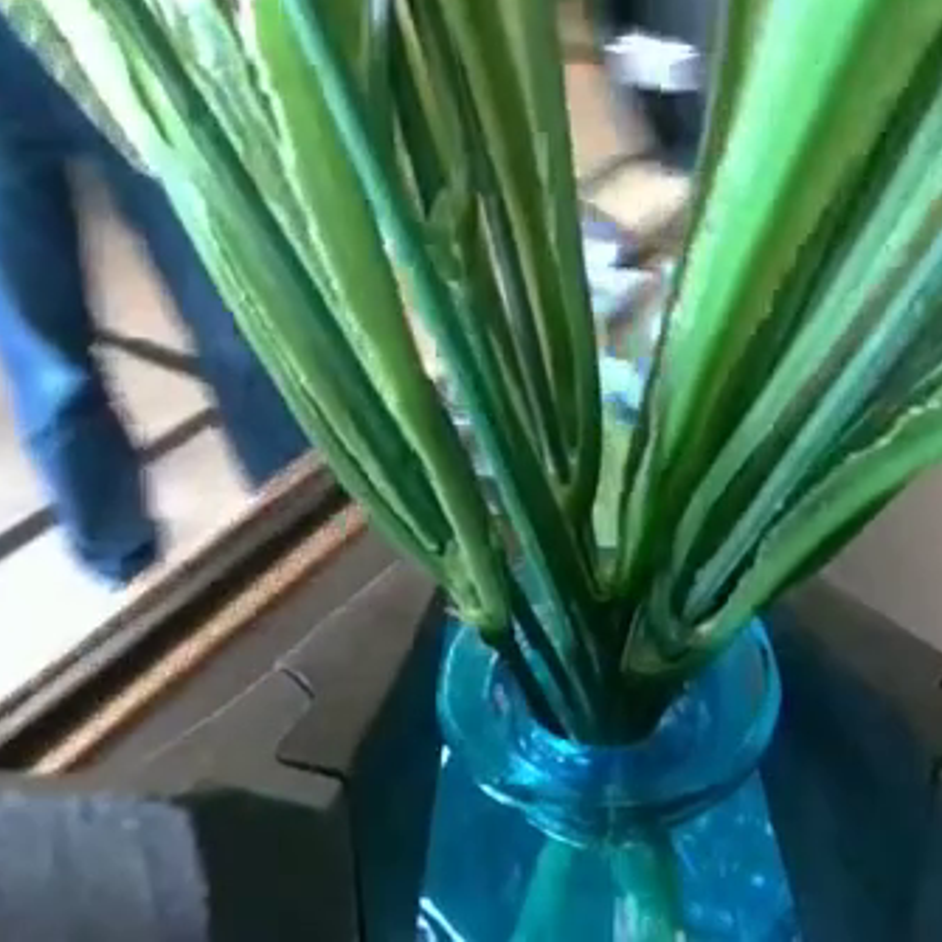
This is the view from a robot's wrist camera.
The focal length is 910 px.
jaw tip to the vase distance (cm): 2.8
